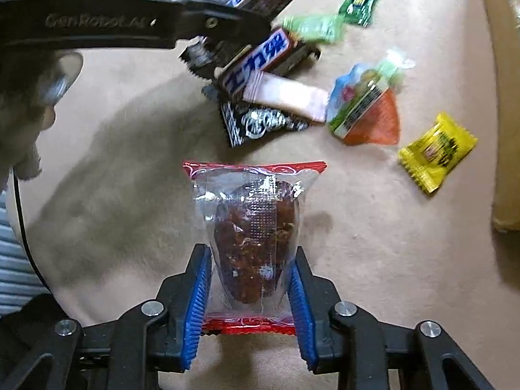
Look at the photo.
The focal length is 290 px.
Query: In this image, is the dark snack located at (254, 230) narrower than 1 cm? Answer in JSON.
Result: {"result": false}
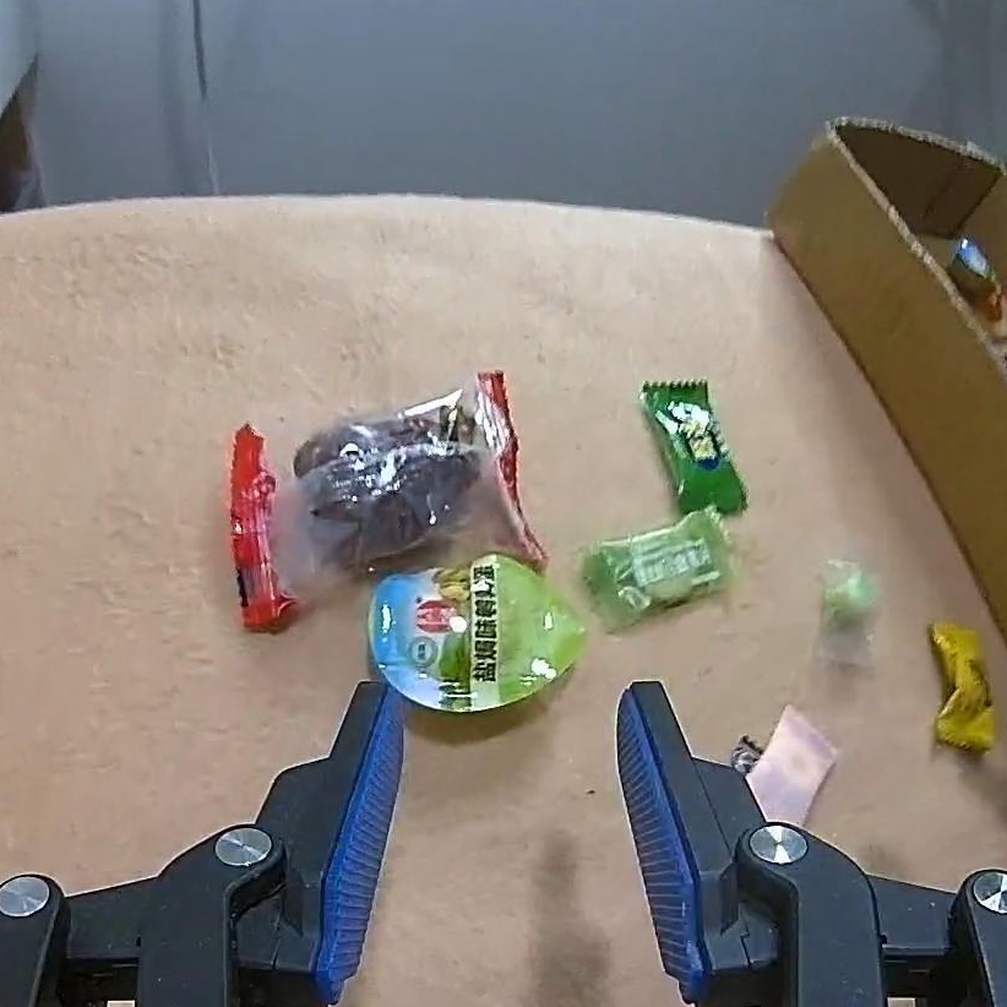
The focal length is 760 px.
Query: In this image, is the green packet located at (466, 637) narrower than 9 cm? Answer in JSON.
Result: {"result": true}
